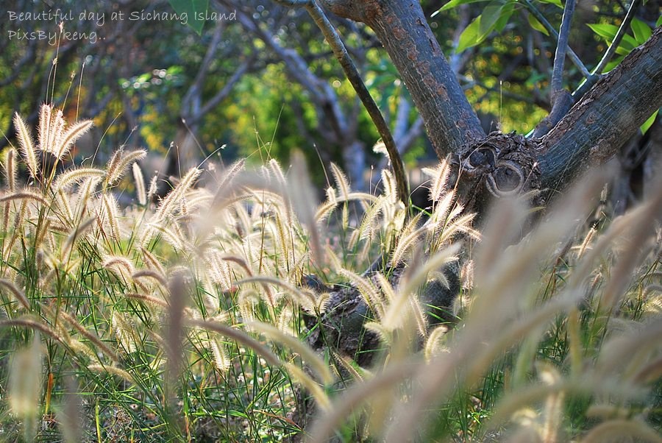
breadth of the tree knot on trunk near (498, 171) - 0.16 meters
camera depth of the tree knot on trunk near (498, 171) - 1.84 meters
